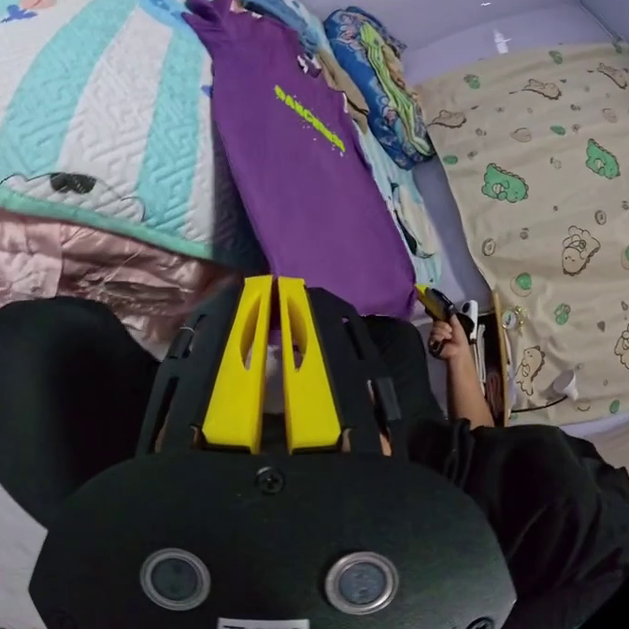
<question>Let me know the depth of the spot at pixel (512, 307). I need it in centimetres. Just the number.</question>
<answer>122.1</answer>
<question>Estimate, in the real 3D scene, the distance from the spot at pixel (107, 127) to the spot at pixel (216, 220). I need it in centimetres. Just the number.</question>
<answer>17.4</answer>
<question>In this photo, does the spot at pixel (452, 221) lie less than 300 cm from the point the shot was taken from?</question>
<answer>Yes</answer>
